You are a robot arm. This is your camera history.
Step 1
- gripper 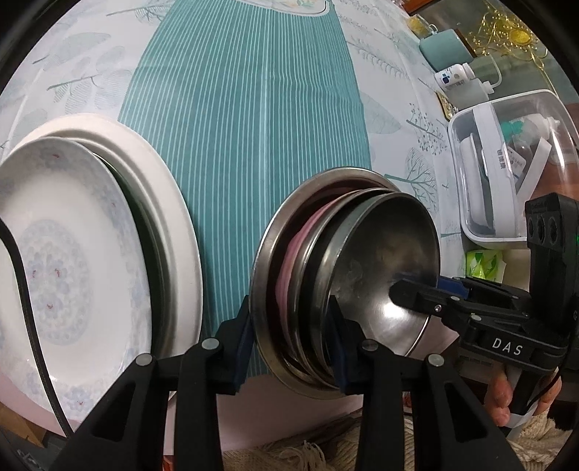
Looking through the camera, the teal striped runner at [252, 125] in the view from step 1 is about 159 millimetres away.
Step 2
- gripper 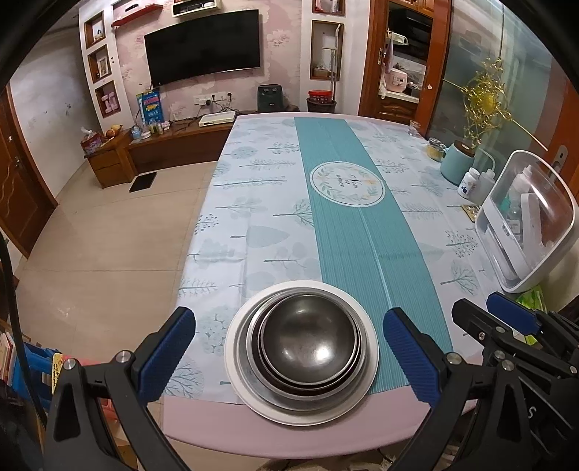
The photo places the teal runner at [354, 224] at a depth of 480 millimetres.
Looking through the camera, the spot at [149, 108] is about 1735 millimetres away.
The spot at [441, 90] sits 682 millimetres from the camera.
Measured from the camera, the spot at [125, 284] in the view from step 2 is 1173 millimetres away.
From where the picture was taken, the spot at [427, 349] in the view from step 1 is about 260 millimetres away.
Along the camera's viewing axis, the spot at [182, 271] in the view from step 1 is 118 millimetres out.
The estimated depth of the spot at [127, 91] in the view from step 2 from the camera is 1555 millimetres.
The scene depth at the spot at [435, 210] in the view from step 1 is 267 millimetres.
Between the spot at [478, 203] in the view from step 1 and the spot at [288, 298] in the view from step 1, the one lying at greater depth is the spot at [478, 203] in the view from step 1.
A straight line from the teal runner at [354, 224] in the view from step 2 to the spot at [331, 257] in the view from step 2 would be 109 millimetres long.
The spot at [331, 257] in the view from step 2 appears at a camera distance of 421 millimetres.
